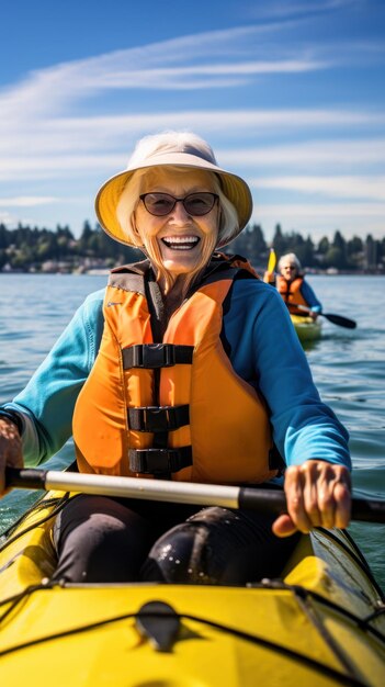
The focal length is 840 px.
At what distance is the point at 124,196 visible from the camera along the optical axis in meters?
2.53

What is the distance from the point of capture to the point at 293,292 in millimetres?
12016

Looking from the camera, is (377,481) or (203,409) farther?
(377,481)

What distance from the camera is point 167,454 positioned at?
2242mm

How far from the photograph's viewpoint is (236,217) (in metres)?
2.61

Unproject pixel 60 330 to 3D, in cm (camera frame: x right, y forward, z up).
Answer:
(-220, 1398, 21)

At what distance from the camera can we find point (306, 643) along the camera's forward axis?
5.45 feet

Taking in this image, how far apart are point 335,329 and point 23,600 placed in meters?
12.7

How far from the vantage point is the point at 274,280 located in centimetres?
1318

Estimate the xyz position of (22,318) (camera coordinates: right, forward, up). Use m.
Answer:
(-3.39, 16.64, 0.49)

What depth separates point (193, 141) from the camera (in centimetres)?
245

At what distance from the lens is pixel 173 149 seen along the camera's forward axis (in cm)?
240

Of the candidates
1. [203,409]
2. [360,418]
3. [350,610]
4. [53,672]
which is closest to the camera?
[53,672]

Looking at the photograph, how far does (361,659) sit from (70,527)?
79 cm

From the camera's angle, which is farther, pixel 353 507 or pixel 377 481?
pixel 377 481

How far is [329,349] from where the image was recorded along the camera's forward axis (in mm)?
11258

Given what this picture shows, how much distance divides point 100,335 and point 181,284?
11.4 inches

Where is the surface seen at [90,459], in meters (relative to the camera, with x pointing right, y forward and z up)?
(-0.29, 2.36, -0.33)

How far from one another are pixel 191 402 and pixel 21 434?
48cm

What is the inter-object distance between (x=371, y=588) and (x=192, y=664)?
3.20 feet

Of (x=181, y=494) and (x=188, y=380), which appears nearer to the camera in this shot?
(x=181, y=494)

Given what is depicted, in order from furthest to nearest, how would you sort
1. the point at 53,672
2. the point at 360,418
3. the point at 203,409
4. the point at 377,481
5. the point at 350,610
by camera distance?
the point at 360,418, the point at 377,481, the point at 203,409, the point at 350,610, the point at 53,672

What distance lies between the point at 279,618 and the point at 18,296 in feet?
92.1
